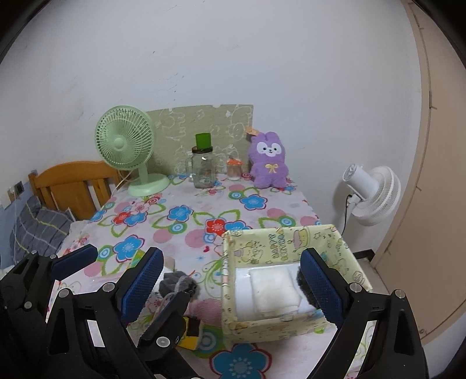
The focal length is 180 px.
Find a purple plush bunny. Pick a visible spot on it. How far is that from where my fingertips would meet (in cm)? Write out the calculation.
Where the fingertips would meet: at (233, 249), depth ~ 12.9 cm
Purple plush bunny: at (266, 153), depth ~ 60.0 cm
Ahead = object depth - fingertip depth = 60.0 - 12.9 = 47.1 cm
Right of the fingertips ~ 11.8 cm
Down from the fingertips ~ -19.8 cm
Total distance = sqrt(ahead**2 + right**2 + down**2) = sqrt(47.1**2 + 11.8**2 + (-19.8)**2) = 52.4 cm
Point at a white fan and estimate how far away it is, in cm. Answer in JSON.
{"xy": [374, 199], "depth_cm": 56.1}
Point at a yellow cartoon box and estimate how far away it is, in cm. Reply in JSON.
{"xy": [251, 249], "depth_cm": 28.7}
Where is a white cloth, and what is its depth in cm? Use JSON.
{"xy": [275, 296], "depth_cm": 23.4}
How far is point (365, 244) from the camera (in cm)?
103.9
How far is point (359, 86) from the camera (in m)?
0.53
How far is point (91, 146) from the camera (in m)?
0.64
